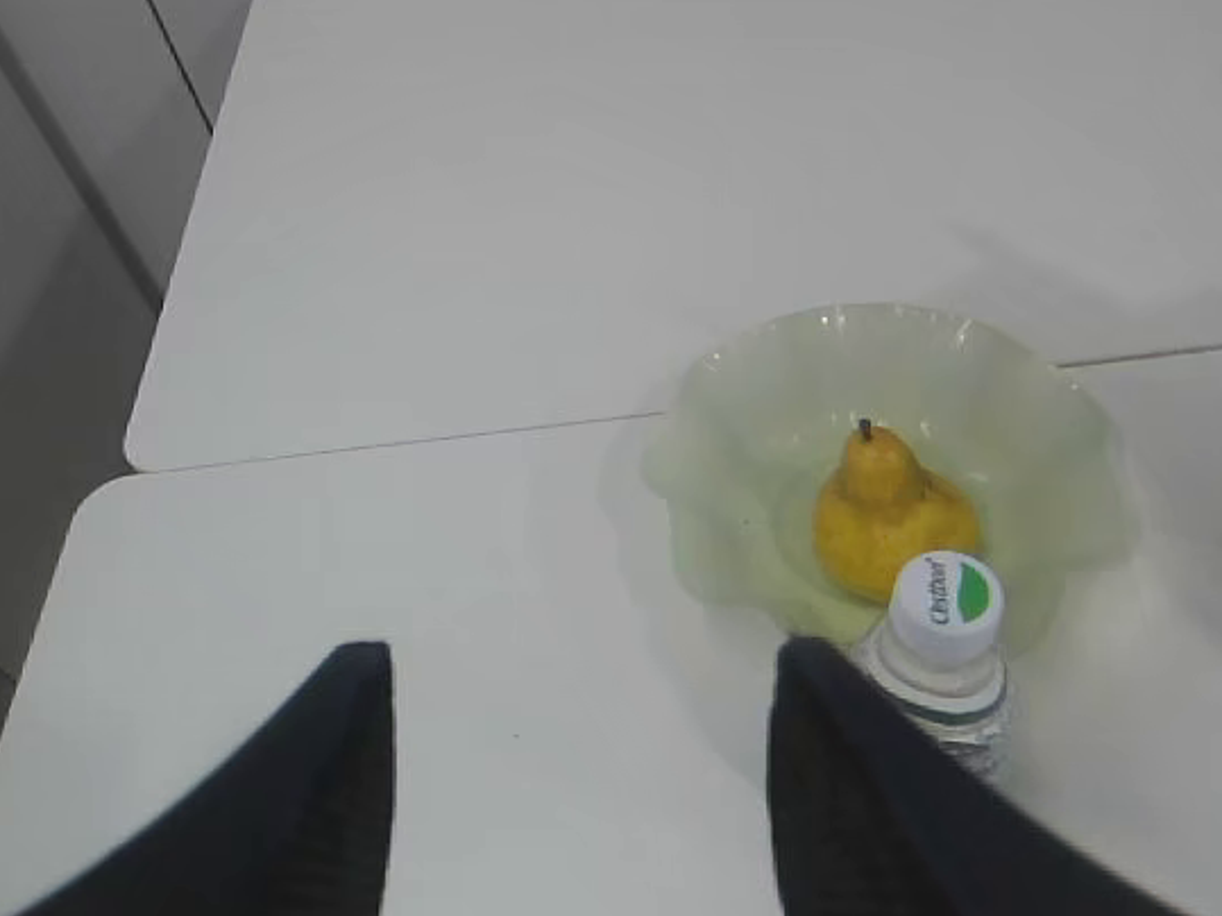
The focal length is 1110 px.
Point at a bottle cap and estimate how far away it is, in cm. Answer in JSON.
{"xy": [948, 599], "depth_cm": 33.9}
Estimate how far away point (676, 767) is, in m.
0.50
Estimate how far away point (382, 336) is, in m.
0.72
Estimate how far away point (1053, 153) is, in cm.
73.6
